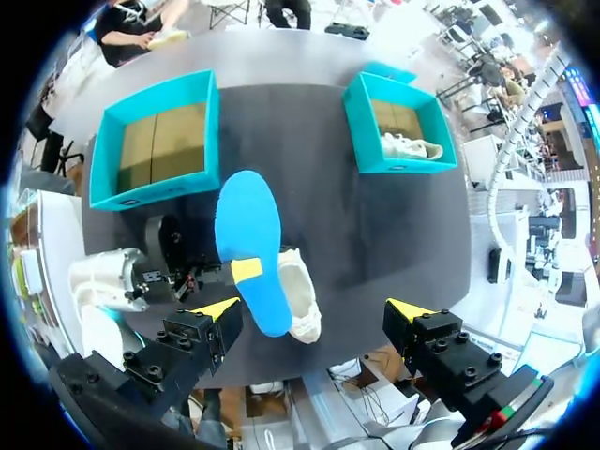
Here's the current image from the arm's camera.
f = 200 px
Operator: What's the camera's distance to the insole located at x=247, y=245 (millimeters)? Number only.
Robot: 244
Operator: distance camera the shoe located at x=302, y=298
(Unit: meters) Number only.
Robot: 0.455
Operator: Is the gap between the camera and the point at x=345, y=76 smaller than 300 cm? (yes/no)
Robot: Yes
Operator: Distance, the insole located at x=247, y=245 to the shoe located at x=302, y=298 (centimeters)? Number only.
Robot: 26.2
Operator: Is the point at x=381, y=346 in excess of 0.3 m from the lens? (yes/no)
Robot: Yes
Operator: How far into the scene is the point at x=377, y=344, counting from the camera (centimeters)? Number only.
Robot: 63.0
